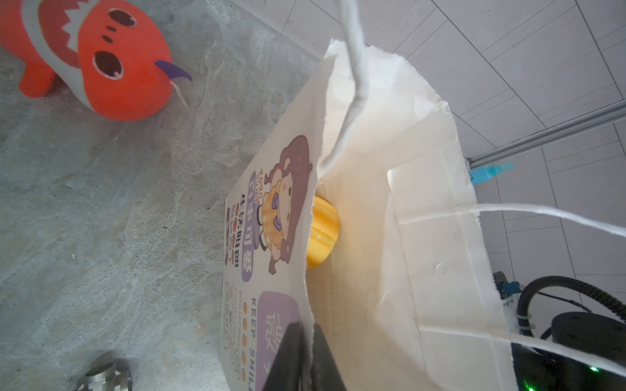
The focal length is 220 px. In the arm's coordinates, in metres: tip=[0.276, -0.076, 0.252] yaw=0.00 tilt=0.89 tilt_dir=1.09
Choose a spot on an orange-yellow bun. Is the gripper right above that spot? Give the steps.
Orange-yellow bun: at (324, 228)
Spot straight below the gripper: (270, 319)
Error right in the image ≈ 0.102 m
Error up in the image ≈ 0.073 m
Image right, in the arm's axes = (cos(yaw), sin(yaw)) = (cos(0.00), sin(0.00)) = (1.000, 0.000)
Image up, in the arm's axes = (-sin(yaw), cos(yaw)) = (0.000, 1.000)
Move = error right × image right + error up × image up = 0.102 × (1.000, 0.000) + 0.073 × (0.000, 1.000) = (0.102, 0.073) m
Target = tip + move = (0.276, -0.076) + (0.102, 0.073) = (0.378, -0.003) m
Distance to move = √(0.102² + 0.073²) = 0.125 m
Lined up (within 0.02 m)? 0.125 ≥ 0.02, so no
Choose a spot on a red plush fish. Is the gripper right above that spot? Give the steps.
Red plush fish: at (96, 42)
Spot straight below the gripper: (270, 319)
Error right in the image ≈ -0.144 m
Error up in the image ≈ 0.227 m
Image right, in the arm's axes = (cos(yaw), sin(yaw)) = (cos(0.00), sin(0.00)) = (1.000, 0.000)
Image up, in the arm's axes = (-sin(yaw), cos(yaw)) = (0.000, 1.000)
Move = error right × image right + error up × image up = -0.144 × (1.000, 0.000) + 0.227 × (0.000, 1.000) = (-0.144, 0.227) m
Target = tip + move = (0.276, -0.076) + (-0.144, 0.227) = (0.132, 0.151) m
Distance to move = √((-0.144)² + 0.227²) = 0.269 m
Lined up (within 0.02 m)? 0.269 ≥ 0.02, so no
